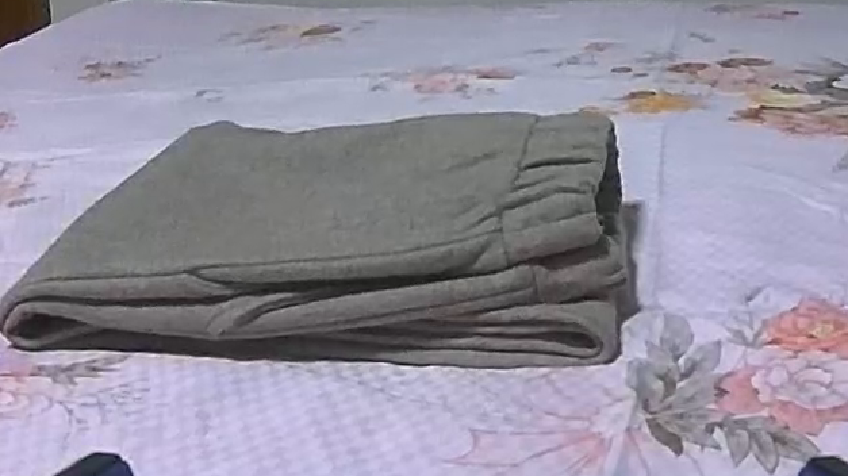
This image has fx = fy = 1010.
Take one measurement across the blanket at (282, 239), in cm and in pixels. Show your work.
True size ≈ 29.0 cm
Opposite edges: (57, 239), (625, 239)
Apparent size = 625 − 57 = 568 px
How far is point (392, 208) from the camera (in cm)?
49.1
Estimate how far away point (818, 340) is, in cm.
43.3
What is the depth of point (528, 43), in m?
1.122
